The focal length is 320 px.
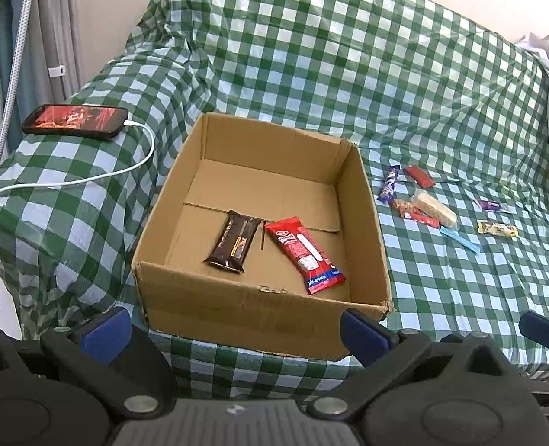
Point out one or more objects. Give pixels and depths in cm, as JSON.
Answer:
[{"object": "box", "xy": [242, 304], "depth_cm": 31.6}]

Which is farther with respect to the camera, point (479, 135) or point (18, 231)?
point (479, 135)

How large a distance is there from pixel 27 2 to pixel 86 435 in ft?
2.780

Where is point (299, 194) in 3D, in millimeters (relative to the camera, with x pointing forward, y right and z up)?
(568, 44, 51)

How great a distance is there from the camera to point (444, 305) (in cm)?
47.4

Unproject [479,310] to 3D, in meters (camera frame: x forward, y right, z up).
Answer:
(0.480, 0.374, -0.151)

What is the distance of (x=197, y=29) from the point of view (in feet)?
2.191

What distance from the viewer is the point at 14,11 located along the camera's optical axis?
1.546 feet

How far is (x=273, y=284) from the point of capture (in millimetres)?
423

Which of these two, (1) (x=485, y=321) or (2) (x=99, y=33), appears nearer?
(1) (x=485, y=321)

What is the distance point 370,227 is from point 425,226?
27.5 centimetres

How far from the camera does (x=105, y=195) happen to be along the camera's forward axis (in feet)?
1.165

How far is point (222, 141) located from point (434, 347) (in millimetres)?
520

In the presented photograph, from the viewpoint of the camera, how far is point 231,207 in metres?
0.507

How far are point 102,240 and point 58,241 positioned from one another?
0.230ft

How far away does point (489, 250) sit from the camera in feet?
1.963

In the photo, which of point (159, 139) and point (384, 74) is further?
point (384, 74)

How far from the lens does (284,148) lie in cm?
55.9
